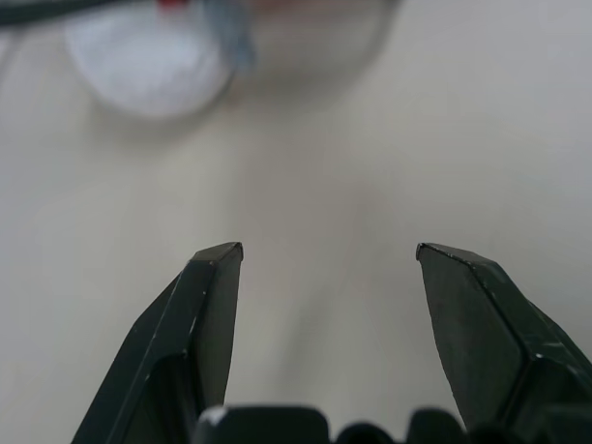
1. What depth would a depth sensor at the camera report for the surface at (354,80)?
Approximately 18.3 centimetres.
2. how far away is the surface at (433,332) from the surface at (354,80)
Approximately 13.1 centimetres.
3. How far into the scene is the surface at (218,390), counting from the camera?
Approximately 7.3 centimetres.
